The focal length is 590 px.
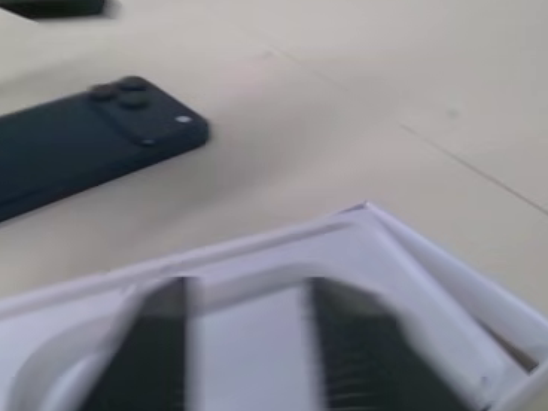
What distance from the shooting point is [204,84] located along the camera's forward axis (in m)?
0.35

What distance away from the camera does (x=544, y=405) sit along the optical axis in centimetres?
18.1

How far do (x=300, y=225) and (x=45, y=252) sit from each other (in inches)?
3.98

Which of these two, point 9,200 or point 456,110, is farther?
point 456,110

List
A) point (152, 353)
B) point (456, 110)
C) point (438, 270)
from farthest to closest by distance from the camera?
point (456, 110) > point (438, 270) > point (152, 353)

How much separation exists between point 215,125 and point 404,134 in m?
0.10

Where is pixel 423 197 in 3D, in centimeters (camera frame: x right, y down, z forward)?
(6.4, -0.3, 26.4)

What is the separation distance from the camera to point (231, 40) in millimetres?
397

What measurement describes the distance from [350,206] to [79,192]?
0.12 meters

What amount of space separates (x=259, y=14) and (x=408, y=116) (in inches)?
6.47

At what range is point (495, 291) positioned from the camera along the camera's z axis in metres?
0.22

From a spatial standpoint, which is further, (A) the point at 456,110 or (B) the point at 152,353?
(A) the point at 456,110

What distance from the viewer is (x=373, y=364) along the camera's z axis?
7.3 cm

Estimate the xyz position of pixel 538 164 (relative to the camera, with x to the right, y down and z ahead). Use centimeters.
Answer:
(12.2, -1.8, 29.3)

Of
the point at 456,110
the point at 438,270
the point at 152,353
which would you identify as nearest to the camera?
the point at 152,353

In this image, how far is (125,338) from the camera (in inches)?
3.01

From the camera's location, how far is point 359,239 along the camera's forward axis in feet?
0.77

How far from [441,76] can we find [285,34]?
107 millimetres

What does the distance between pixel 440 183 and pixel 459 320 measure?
87mm

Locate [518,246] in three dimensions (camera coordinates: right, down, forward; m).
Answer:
(0.095, 0.017, 0.241)

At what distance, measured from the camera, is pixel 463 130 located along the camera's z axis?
316 mm

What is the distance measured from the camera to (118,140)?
0.930ft
